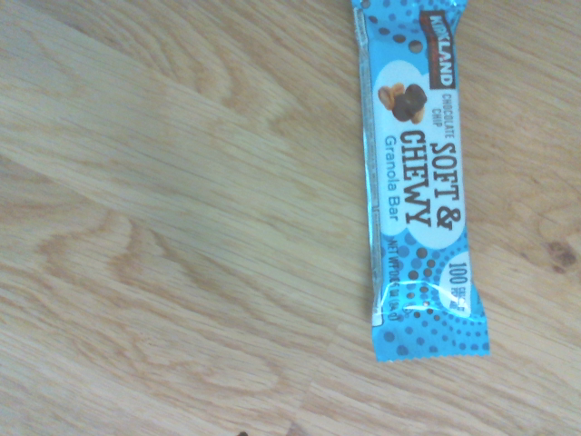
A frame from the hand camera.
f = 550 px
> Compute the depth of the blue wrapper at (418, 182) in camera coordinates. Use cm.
Looks like 18.9 cm.
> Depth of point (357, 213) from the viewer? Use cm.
Its depth is about 20.4 cm.
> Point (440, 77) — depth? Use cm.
Depth: 19.2 cm.
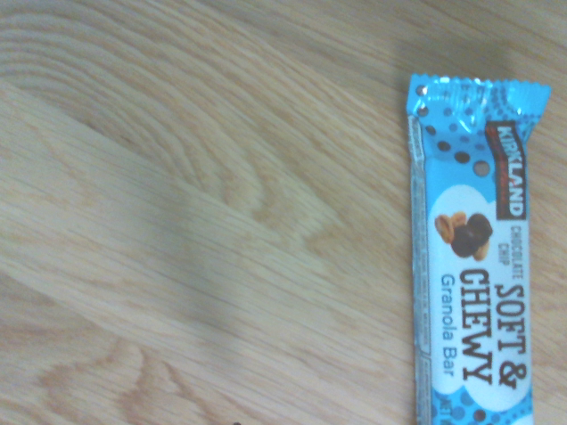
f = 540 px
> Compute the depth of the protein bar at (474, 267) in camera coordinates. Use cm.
Looks like 16.0 cm.
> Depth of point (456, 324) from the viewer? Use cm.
Its depth is about 15.9 cm.
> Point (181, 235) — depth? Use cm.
Depth: 17.2 cm.
